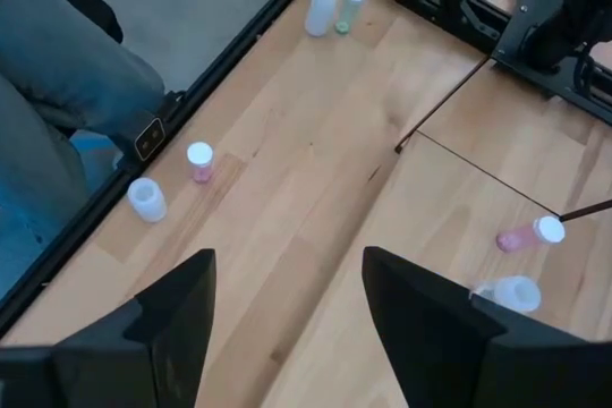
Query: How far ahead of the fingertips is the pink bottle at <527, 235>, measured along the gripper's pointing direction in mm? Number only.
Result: 238
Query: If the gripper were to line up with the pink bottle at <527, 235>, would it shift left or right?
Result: right
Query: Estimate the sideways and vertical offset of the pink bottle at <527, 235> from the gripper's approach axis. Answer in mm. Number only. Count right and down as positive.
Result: [262, 106]
